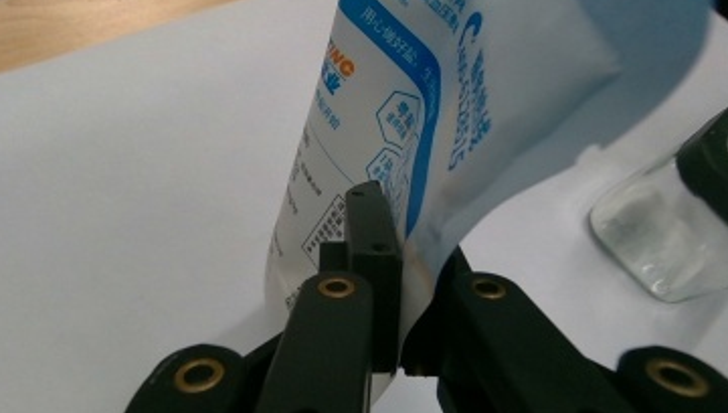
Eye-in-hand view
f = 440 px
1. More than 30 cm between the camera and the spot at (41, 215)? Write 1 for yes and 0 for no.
0
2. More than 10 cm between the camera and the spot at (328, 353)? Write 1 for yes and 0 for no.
0
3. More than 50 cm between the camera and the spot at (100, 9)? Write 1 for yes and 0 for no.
0
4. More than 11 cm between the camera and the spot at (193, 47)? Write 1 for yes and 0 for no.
1
